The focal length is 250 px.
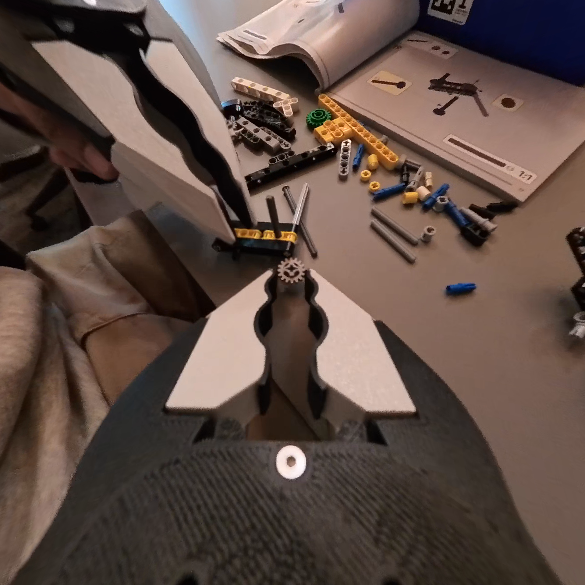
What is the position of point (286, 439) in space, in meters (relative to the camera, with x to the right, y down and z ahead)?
(-0.003, 0.079, 0.132)

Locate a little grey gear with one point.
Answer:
(290, 270)

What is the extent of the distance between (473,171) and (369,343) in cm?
17.1

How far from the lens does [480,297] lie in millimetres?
145

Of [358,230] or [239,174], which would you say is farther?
[358,230]

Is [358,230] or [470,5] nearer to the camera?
[358,230]

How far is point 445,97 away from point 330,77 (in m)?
0.10

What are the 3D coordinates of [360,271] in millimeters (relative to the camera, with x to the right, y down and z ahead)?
(45, -14, 160)

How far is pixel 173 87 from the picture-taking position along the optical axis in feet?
0.41

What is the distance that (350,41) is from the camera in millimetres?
217

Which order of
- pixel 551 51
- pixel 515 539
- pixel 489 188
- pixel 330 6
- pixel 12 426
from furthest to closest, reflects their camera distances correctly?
pixel 330 6, pixel 551 51, pixel 489 188, pixel 12 426, pixel 515 539

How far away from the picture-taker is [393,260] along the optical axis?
161mm

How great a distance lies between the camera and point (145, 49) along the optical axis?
0.411ft

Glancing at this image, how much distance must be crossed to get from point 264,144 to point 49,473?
256 millimetres

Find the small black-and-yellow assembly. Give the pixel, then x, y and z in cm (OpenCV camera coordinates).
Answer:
(266,237), at (-1.7, -3.6, 16.2)

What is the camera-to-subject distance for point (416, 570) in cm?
3.8

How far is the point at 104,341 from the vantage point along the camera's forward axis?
0.19 metres

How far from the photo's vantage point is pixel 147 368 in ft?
0.24

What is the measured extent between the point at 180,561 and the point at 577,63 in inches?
14.08
